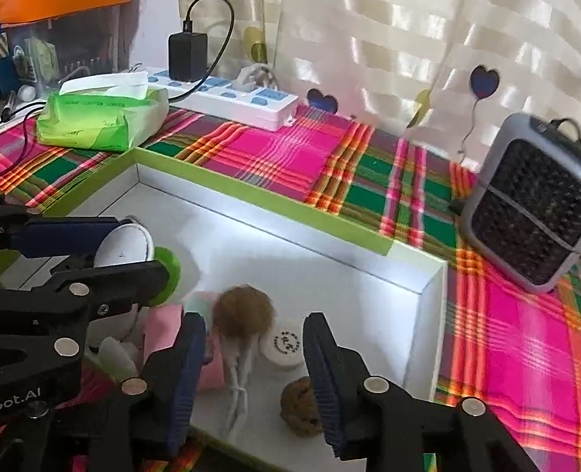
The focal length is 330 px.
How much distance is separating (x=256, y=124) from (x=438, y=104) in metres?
0.229

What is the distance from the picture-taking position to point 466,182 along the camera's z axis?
1.243ft

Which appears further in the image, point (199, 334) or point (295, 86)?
point (295, 86)

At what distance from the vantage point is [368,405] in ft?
0.244

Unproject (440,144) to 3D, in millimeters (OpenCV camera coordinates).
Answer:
(208, -123, 412)

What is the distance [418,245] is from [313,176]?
0.117 meters

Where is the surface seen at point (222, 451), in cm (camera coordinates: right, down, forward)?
(-2.8, 9.6, 12.4)

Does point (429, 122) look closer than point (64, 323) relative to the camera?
No

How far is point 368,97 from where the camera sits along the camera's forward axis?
41.1cm

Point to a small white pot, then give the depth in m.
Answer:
(286, 342), 0.160 m

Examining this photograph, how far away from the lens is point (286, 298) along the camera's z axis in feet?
0.663

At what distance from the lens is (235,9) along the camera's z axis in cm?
37.8

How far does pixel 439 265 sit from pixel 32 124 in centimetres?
47.5

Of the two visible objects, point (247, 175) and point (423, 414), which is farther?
point (247, 175)

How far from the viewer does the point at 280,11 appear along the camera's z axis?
37.6cm

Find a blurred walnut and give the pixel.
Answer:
[244,308]

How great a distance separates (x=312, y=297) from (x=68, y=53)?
1.720ft

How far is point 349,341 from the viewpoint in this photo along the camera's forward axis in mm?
187

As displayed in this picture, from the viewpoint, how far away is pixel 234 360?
14.9 centimetres
